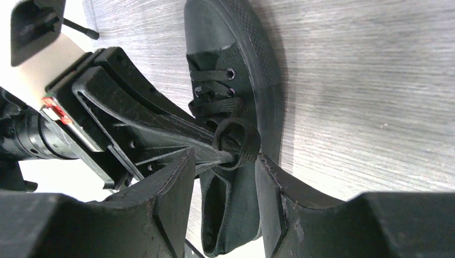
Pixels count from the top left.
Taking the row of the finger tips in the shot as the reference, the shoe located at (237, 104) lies above it.
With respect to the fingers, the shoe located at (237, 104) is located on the right.
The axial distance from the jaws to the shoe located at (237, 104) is 0.06m.
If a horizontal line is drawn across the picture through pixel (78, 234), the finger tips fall above it.
